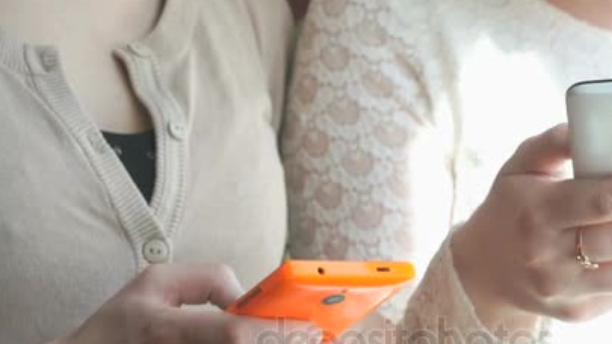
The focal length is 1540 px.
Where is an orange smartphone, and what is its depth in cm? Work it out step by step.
Location: (325, 291)
Edge pixels: (227, 308), (413, 278)
Span in the image = √((413 - 227)² + (308 - 278)²) = 188 px
Real span ≈ 8.9 cm
Depth = focal length × real span / span in the image = 1540 × 8.9 / 188 = 72.9 cm
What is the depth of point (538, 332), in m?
0.89
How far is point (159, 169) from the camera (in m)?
0.85
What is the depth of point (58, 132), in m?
0.82
